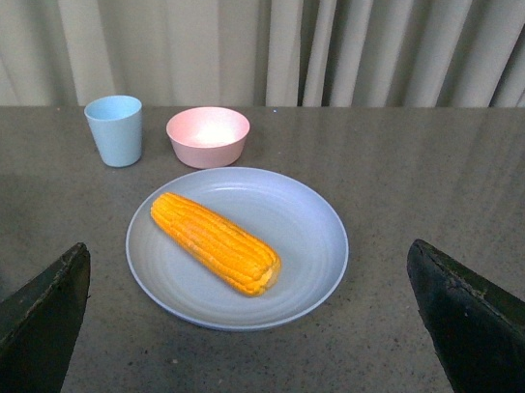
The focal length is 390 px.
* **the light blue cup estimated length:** 0.105 m
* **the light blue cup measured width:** 0.068 m
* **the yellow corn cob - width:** 0.048 m
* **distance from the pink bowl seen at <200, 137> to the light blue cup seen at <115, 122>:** 0.153 m
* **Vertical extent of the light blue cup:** 0.084 m
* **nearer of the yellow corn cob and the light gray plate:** The yellow corn cob
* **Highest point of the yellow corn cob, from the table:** 0.050 m
